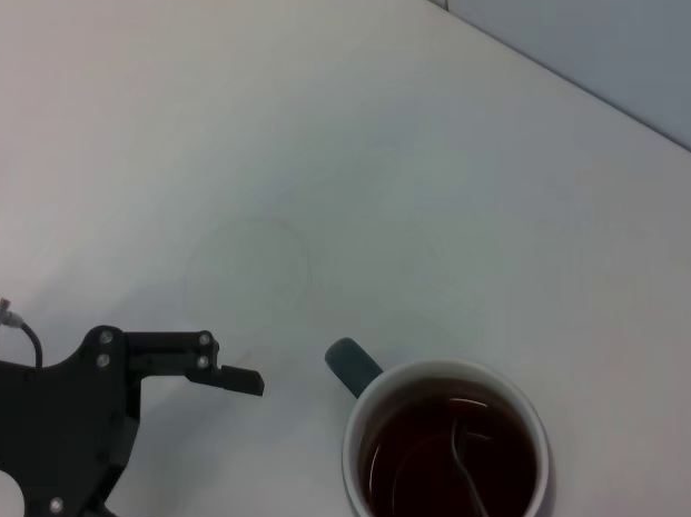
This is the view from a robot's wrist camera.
Comparing how far the spot at (163, 150) and the spot at (462, 504) are from the camera, the farther is the spot at (163, 150).
The camera is separated from the spot at (282, 438) by 14.3 inches.
Looking at the spot at (288, 52) and the spot at (175, 280), the camera sits closer to the spot at (175, 280).
The spot at (151, 168) is at a depth of 18.3 inches.
Seen from the camera, the spot at (411, 311) lies at a depth of 15.0 inches.
The spot at (411, 311) and the spot at (151, 168) are 8.3 inches apart.
